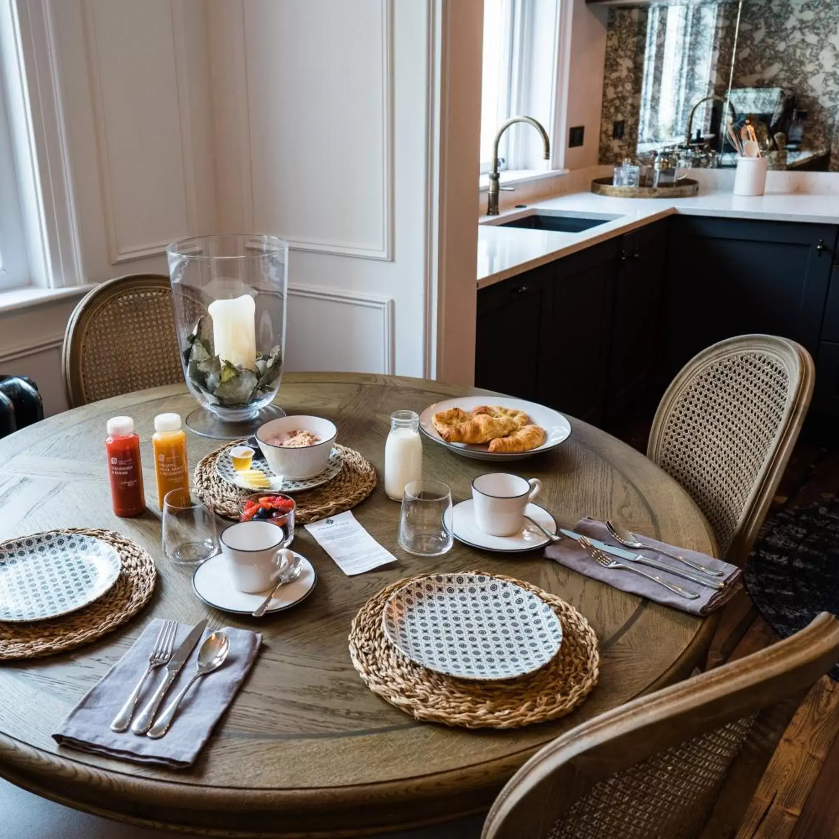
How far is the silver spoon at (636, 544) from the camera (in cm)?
115.5
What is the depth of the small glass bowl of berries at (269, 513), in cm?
122.9
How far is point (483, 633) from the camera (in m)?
1.006
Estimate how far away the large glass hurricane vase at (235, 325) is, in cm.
156.9
